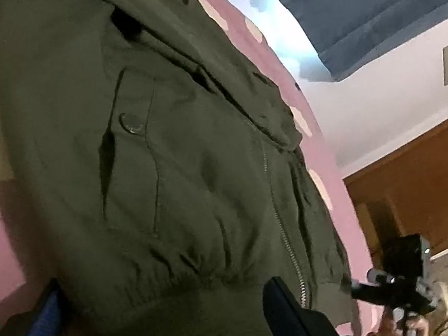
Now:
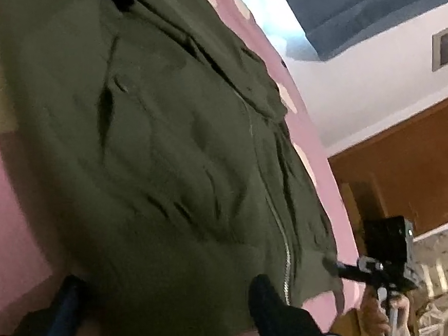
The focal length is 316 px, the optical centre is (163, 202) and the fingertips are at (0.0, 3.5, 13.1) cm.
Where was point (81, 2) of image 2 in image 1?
[85, 34]
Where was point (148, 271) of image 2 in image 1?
[152, 327]
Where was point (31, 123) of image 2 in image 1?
[28, 170]
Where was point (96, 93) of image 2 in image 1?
[99, 135]
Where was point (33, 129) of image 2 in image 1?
[30, 177]
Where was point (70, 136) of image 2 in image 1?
[69, 185]
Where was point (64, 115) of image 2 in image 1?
[64, 160]
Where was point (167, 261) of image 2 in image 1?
[171, 315]
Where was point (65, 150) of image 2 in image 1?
[63, 201]
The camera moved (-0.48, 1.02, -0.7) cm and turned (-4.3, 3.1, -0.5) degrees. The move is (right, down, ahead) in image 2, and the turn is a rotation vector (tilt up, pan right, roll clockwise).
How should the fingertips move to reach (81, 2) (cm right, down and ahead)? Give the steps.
Same point in image 1: (85, 34)
Lens distortion: too large to triangulate
Depth ≈ 15.4 cm
Right of the camera ≈ -4.8 cm
Down from the camera ≈ -11.7 cm
From the fingertips = (right, down, depth) - fingertips = (-4.8, -11.7, 15.4) - (0.0, 3.5, 13.1) = (-4.8, -15.2, 2.3) cm
Between the fingers? no
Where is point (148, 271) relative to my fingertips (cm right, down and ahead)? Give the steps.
Same point in image 1: (152, 327)
Lens distortion: too large to triangulate
Depth ≈ 12.6 cm
Right of the camera = (x - centre x) * depth / focal length = (148 - 163) * 12.6 / 316 = -0.6 cm
Down from the camera = (y - centre y) * depth / focal length = (271 - 202) * 12.6 / 316 = 2.8 cm
From the fingertips = (right, down, depth) - fingertips = (-0.6, 2.8, 12.6) - (0.0, 3.5, 13.1) = (-0.6, -0.7, -0.5) cm
Between the fingers? yes
